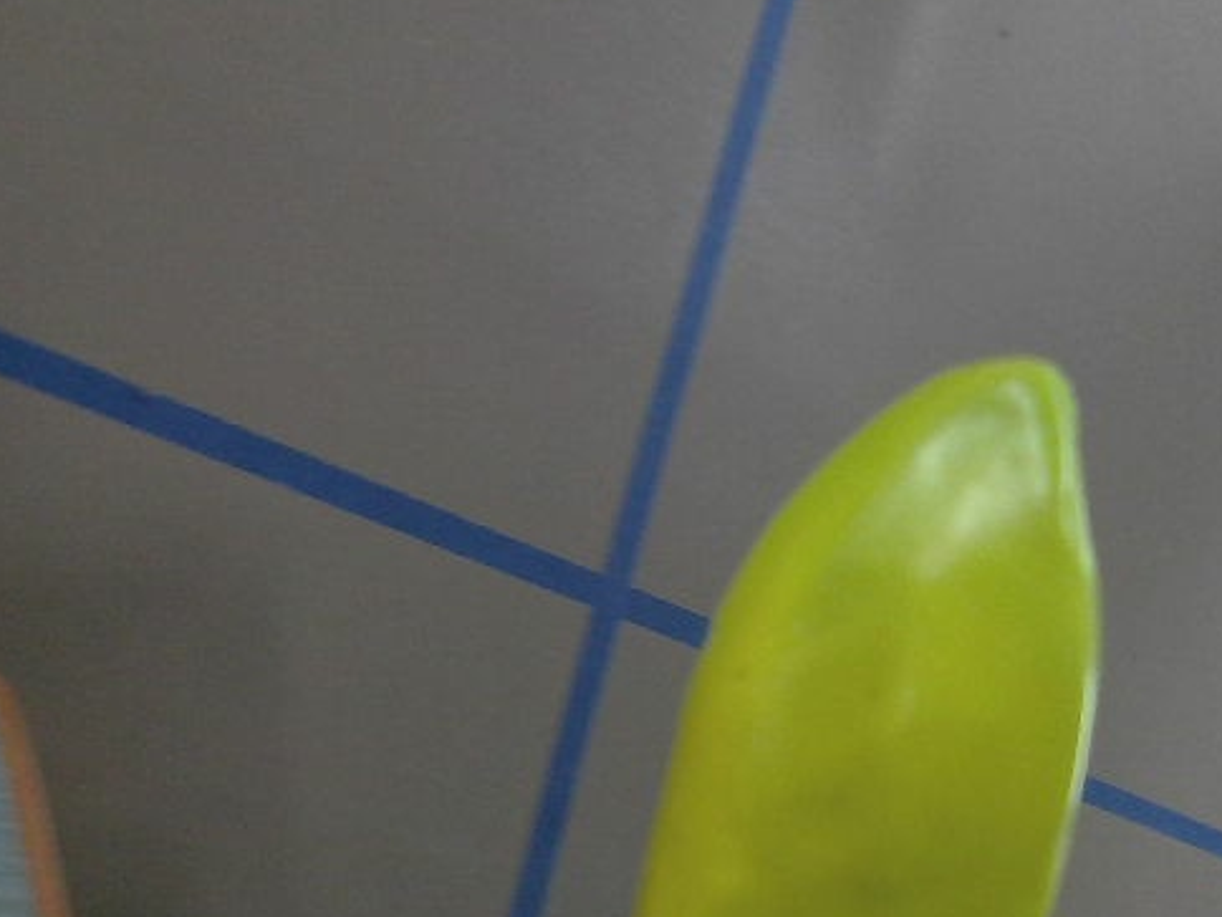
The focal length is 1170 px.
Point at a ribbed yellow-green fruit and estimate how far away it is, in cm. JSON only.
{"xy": [859, 850], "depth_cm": 11.0}
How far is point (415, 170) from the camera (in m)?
0.32
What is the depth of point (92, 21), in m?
0.28
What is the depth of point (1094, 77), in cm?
44.8
